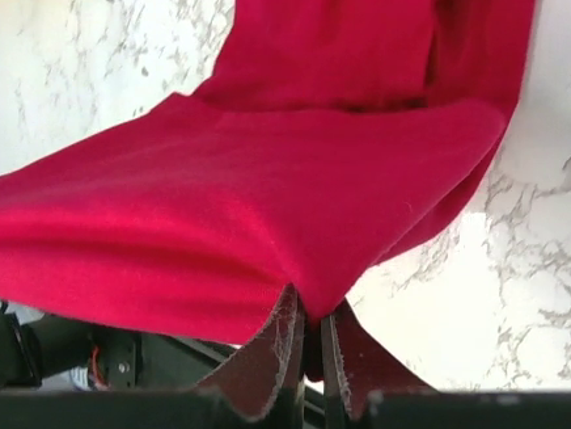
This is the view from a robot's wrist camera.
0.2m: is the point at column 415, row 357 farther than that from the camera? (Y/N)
Y
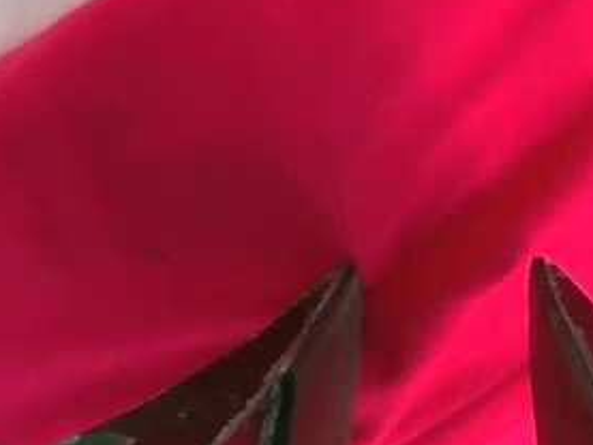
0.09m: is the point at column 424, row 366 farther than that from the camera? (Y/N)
Y
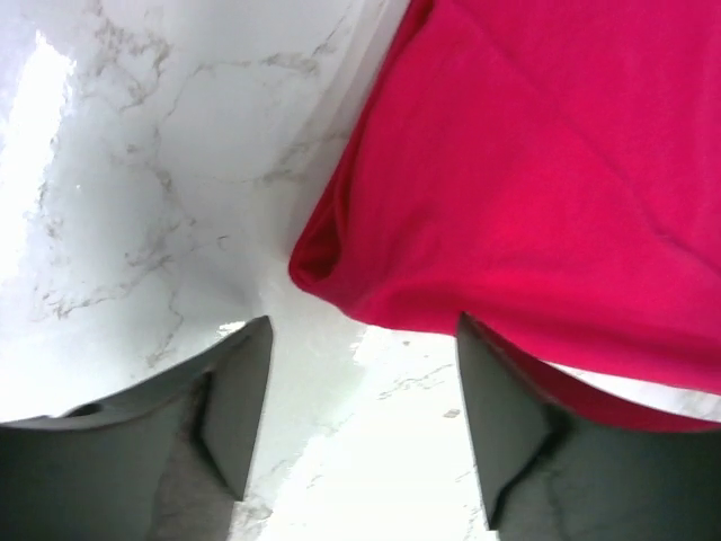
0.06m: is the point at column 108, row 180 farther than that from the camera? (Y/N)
Y
